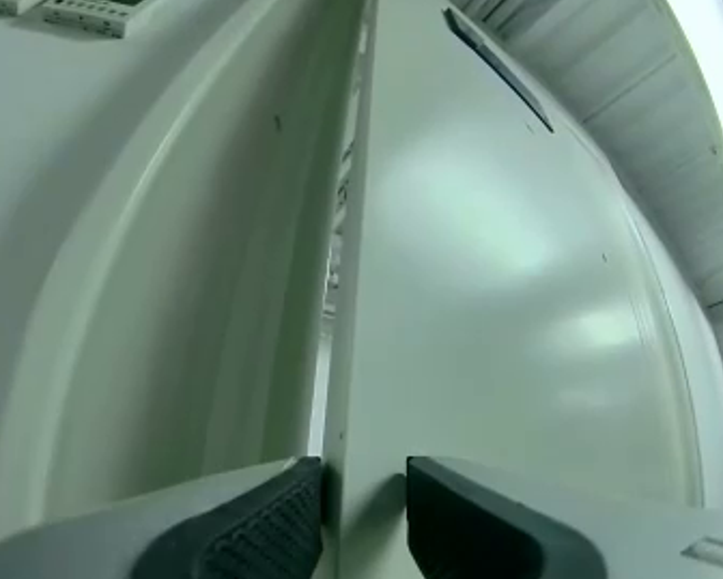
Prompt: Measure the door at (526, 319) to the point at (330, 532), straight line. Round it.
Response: roughly 14 cm

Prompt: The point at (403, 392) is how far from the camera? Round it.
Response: roughly 11 cm

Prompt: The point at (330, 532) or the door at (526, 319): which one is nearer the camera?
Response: the point at (330, 532)

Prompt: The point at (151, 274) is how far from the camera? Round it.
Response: roughly 13 cm

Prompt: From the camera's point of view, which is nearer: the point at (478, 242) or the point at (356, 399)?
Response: the point at (356, 399)

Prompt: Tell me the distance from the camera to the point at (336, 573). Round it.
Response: roughly 8 cm

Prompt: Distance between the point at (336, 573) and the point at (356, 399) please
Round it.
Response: roughly 6 cm

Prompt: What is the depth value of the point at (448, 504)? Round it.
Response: roughly 7 cm

